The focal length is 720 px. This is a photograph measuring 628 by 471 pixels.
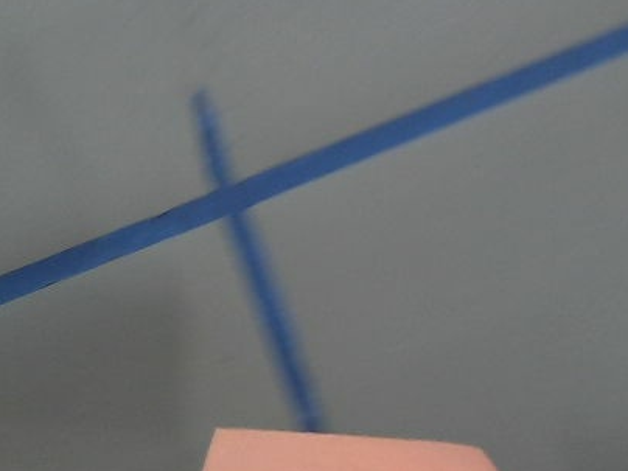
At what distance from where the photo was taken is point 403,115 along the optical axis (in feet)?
0.80

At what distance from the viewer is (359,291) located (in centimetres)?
24.7

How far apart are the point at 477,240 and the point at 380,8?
85 millimetres

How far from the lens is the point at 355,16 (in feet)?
0.80

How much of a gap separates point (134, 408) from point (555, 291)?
0.15m

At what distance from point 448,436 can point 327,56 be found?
0.446 ft

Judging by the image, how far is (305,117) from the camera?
9.60 inches

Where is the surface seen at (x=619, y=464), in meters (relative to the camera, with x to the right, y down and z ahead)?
(0.105, 0.079, 0.253)

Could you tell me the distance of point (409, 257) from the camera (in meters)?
0.25

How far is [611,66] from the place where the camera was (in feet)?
0.81

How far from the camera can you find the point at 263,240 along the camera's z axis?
9.64 inches

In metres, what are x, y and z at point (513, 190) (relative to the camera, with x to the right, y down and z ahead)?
(0.068, -0.015, 0.247)

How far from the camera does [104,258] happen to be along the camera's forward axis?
0.798 ft

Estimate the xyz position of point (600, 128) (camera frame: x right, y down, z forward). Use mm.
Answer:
(97, -36, 247)

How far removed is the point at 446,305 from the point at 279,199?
6.8 cm

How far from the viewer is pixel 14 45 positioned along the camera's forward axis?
9.41 inches

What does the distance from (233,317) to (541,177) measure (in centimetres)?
11.5

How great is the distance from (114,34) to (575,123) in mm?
159
